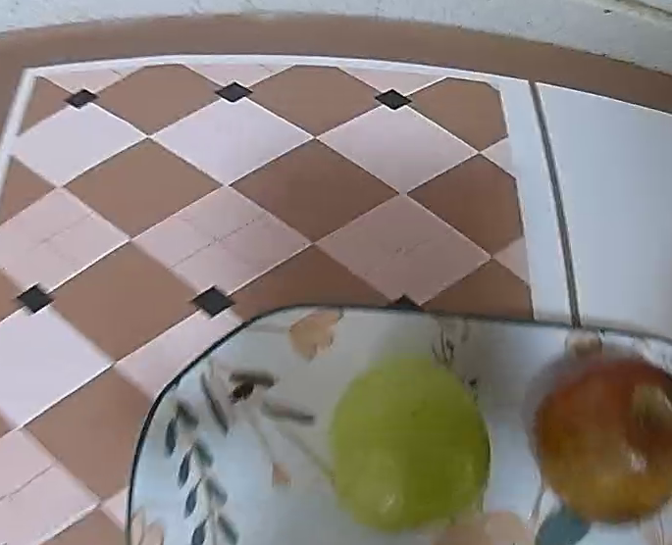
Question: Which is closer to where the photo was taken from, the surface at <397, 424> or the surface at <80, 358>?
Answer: surface at <397, 424>

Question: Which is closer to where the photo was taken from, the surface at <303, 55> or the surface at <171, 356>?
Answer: surface at <171, 356>

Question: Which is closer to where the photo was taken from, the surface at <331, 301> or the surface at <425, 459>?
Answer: surface at <425, 459>

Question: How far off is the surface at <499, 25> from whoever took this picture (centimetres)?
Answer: 33.5

